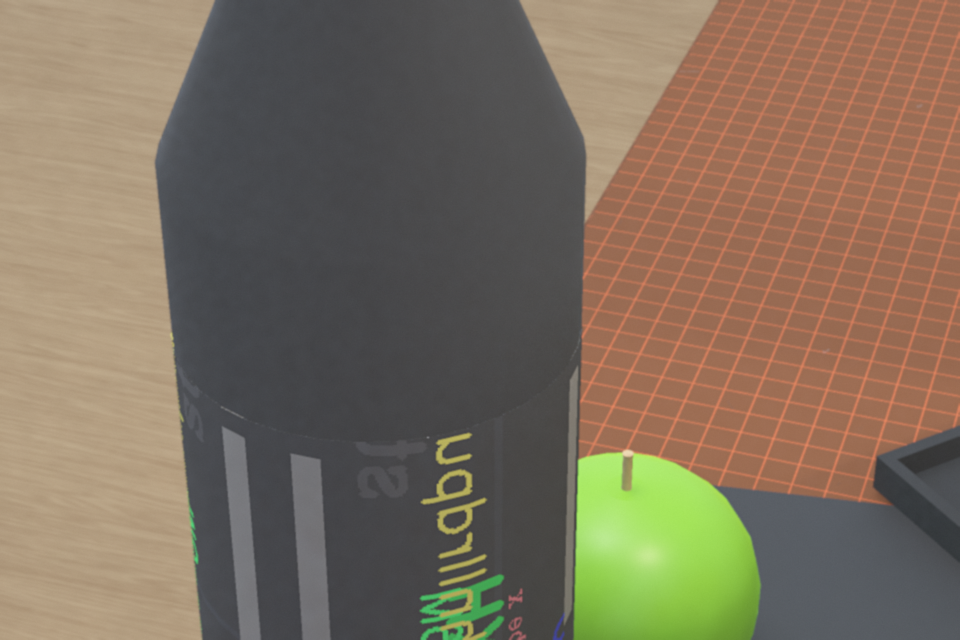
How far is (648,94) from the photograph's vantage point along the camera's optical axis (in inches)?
91.82

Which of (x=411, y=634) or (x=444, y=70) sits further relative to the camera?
(x=411, y=634)

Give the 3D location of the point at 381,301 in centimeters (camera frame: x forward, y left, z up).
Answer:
(35.1, 1.6, 0.3)

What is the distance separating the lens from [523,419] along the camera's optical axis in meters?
0.378

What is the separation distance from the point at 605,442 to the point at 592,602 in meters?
0.137

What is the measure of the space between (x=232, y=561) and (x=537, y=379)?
0.224 feet

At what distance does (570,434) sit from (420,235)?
2.62 inches

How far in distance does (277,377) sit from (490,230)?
0.148 ft

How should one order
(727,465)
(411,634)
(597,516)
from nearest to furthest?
(411,634), (597,516), (727,465)

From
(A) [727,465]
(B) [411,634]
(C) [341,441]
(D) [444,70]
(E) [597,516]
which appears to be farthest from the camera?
(A) [727,465]

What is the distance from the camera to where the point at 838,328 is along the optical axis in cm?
66.8

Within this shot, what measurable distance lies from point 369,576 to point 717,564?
5.23 inches

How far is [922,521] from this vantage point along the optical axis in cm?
58.1

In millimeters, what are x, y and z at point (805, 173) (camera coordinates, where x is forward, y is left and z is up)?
(749, -114, 51)

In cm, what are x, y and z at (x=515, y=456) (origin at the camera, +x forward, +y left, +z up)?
(38.1, -0.6, -2.4)

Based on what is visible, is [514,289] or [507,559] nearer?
[514,289]

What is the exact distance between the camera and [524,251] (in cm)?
35.9

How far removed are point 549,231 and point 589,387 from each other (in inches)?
11.14

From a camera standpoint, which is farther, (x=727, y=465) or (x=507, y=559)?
(x=727, y=465)

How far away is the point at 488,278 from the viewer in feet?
1.168

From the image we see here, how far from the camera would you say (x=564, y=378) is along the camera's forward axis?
38.6cm

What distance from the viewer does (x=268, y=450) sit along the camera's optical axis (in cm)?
37.3

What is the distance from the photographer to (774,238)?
713mm
